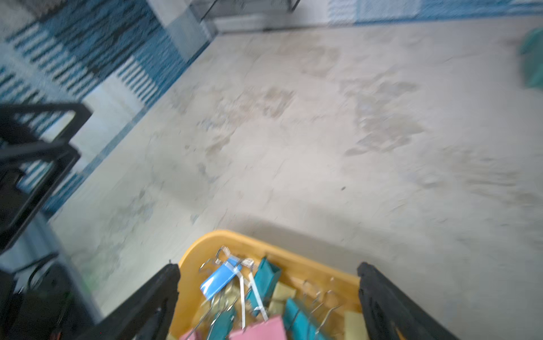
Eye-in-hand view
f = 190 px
[request] The blue clip at (218,279) closer than 90 millimeters to the fingertips?
[reply] No
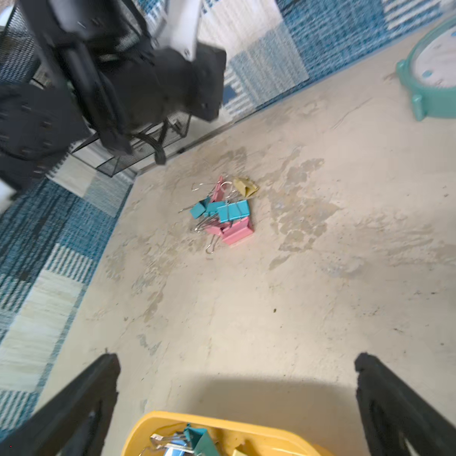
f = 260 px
[request] The shallow yellow-orange plastic storage box at (151,425) closer than 540 millimeters to the fingertips?
[reply] Yes
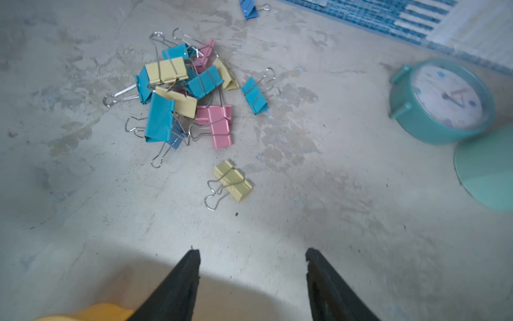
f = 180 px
[request] The round teal alarm clock at (444,100) closer than 200 millimeters to the fingertips?
[reply] No
